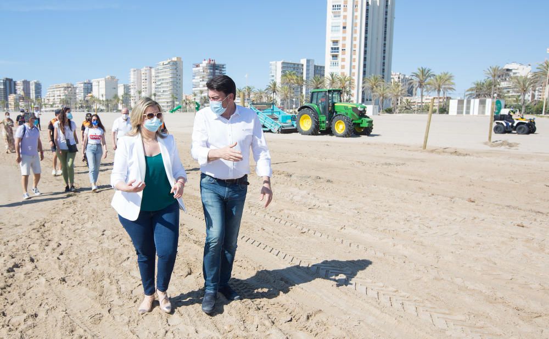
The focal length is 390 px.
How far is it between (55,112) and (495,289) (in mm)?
8187

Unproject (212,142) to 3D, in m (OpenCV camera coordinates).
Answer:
(-0.50, -0.22, 3.18)

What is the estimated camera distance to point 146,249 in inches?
123

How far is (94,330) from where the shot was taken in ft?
10.1

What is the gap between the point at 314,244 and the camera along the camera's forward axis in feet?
16.2

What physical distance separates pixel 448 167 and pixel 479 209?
4400 millimetres

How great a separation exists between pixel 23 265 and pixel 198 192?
12.6 feet

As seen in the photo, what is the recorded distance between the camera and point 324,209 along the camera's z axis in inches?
254

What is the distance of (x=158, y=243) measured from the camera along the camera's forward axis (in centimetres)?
310

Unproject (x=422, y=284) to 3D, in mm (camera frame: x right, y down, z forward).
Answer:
(1451, 1128, 3863)

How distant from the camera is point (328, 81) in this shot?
79250mm

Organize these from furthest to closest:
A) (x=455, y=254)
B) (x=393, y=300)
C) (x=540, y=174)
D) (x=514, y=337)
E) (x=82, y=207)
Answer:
(x=540, y=174) → (x=82, y=207) → (x=455, y=254) → (x=393, y=300) → (x=514, y=337)

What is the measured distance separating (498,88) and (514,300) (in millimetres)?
76717

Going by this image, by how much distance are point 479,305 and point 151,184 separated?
9.81ft

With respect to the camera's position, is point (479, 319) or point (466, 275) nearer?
point (479, 319)

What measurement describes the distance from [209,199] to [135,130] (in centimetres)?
79

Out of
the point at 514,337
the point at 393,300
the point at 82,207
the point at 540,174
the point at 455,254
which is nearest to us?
the point at 514,337

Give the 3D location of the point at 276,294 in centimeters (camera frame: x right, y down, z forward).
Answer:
(2, 116, 364)

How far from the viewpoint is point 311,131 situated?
20.0 meters

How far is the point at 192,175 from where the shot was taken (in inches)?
370

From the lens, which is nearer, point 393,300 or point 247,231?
point 393,300

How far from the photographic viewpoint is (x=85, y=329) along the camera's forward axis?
3080mm
